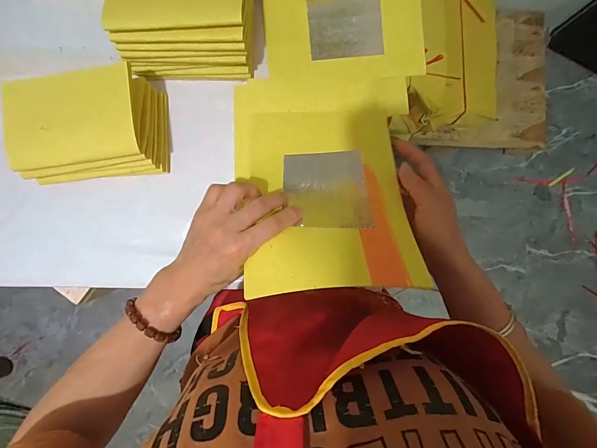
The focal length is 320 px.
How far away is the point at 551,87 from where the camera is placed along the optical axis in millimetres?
1543

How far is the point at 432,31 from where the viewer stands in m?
0.944

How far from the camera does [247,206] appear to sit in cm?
29.4

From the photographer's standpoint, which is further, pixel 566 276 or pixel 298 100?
pixel 566 276

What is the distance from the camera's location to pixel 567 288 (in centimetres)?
140.4

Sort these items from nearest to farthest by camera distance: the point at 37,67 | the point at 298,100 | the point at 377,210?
the point at 377,210, the point at 298,100, the point at 37,67

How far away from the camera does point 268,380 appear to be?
194 millimetres

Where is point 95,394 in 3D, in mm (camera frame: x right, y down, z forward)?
(-175, 146, 273)

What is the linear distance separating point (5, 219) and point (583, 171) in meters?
1.885

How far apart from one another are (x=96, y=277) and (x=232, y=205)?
13.00 inches

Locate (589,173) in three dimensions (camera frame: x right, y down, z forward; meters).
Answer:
(1.232, -0.217, 1.407)

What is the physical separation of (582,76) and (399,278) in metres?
1.805

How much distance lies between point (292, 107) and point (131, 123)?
0.190 metres

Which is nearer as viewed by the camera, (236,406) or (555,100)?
(236,406)

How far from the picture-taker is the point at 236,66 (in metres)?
0.423

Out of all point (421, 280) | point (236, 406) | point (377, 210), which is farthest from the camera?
point (377, 210)

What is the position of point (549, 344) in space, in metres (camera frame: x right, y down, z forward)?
(1.044, 0.501, 1.386)

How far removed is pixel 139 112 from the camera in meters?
0.384

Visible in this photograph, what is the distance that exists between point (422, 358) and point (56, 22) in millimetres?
623

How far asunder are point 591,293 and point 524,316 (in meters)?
0.285

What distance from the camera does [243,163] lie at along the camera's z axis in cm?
37.7

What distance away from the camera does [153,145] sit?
414mm

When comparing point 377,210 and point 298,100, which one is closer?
point 377,210
